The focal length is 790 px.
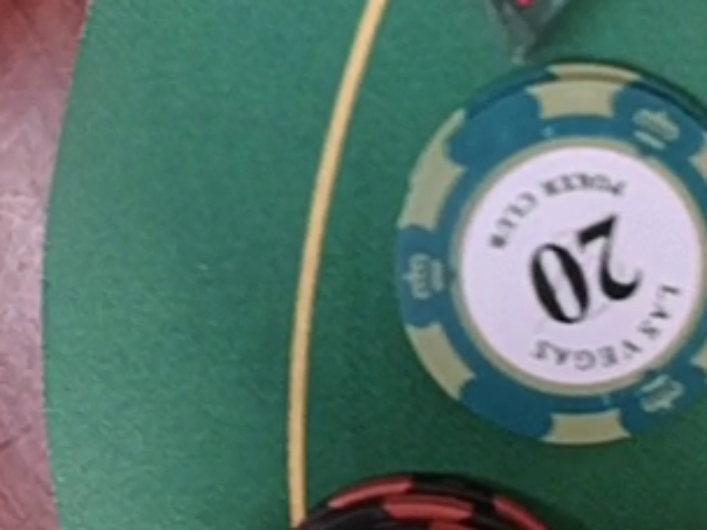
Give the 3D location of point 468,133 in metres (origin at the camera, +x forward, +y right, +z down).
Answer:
(0.081, 0.012, -0.014)

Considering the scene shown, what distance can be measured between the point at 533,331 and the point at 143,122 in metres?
0.052

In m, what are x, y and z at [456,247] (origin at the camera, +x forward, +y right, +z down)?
(0.082, 0.011, -0.002)

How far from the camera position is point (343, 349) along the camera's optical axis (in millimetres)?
93

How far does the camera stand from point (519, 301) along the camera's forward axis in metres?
0.082

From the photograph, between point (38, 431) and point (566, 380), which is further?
point (38, 431)

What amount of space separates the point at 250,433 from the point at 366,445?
1.5 centimetres

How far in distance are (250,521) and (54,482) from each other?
1.15 inches

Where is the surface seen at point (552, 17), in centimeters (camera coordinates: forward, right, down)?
(8.1, 2.1, -2.7)

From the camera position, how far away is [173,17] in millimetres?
91

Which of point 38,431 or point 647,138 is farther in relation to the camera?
point 38,431

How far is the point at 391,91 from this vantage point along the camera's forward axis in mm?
88

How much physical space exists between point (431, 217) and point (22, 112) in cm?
5.7

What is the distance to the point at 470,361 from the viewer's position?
84 millimetres

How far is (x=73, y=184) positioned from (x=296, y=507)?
0.049 metres

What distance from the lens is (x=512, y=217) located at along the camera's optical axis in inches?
3.18

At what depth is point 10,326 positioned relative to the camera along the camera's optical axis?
0.341 feet

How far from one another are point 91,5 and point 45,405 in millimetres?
53

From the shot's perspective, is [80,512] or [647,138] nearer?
[647,138]

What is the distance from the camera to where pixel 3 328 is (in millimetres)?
104

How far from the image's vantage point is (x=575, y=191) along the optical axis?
7.9 centimetres
